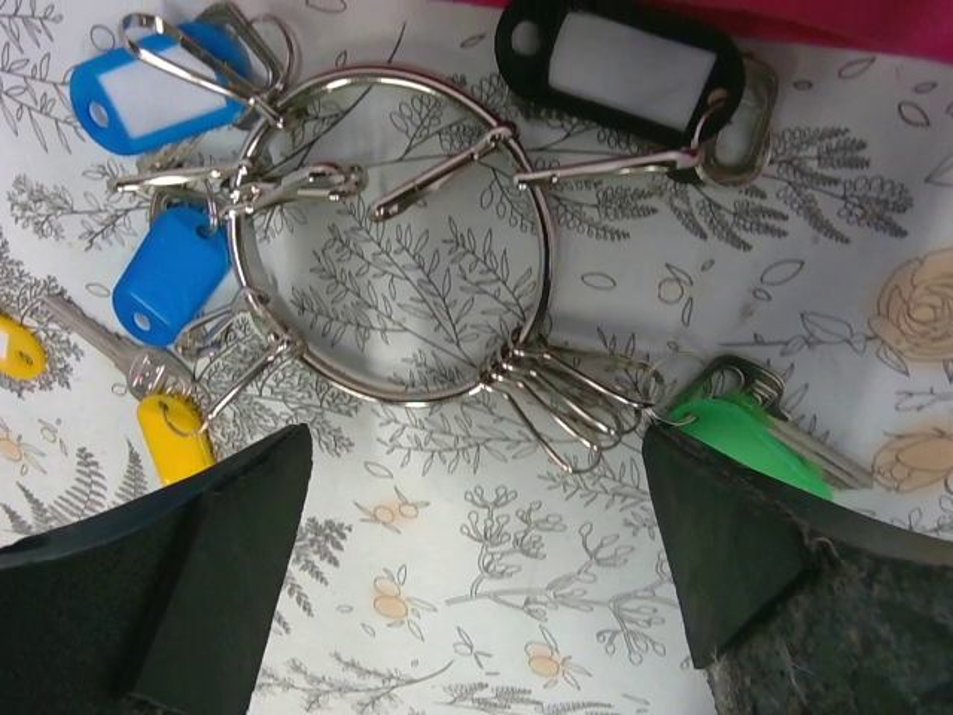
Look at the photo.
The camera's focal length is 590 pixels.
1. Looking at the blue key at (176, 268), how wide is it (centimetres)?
2.3cm.
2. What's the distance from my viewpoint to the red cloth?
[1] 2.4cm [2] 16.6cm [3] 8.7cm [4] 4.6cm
[3] 8.7cm
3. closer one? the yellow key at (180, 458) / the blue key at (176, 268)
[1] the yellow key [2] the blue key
[2] the blue key
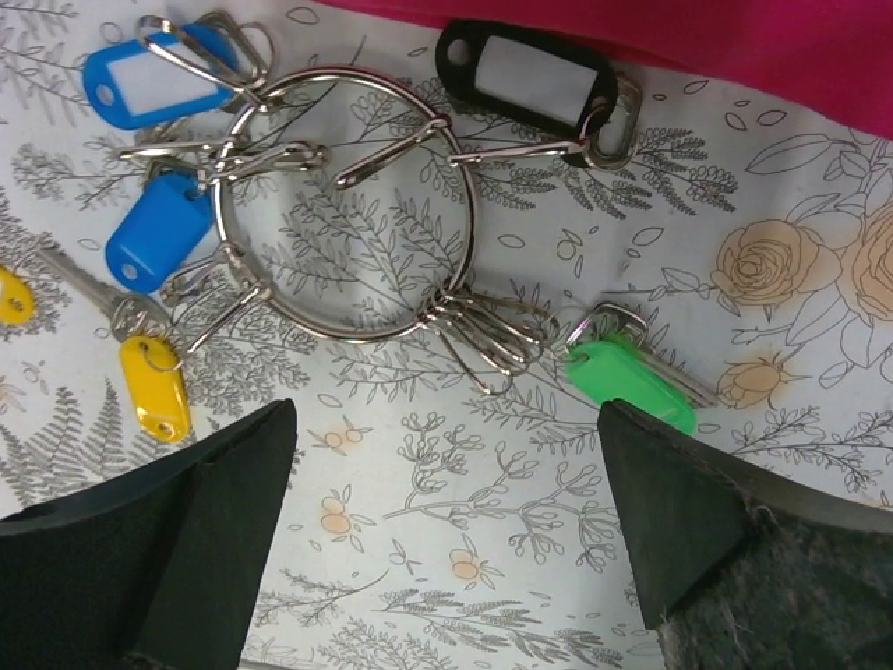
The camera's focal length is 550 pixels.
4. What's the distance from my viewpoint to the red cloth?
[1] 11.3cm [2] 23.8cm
[1] 11.3cm
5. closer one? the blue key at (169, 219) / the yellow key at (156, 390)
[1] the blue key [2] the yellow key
[1] the blue key
